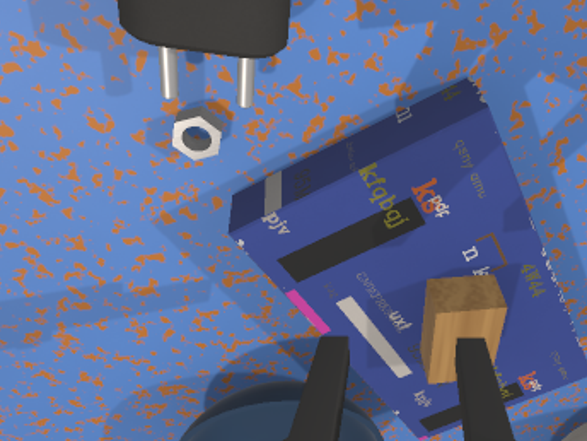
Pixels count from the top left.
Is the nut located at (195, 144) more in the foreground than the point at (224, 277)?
Yes
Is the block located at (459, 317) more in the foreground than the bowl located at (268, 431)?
Yes
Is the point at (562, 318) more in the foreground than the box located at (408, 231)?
No
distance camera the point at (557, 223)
20.0 cm
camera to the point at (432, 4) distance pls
15.4 cm
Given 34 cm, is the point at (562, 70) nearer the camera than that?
Yes
